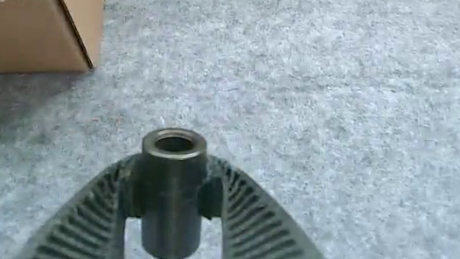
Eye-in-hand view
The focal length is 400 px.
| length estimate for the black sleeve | 38mm |
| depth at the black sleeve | 109mm |
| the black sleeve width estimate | 19mm |
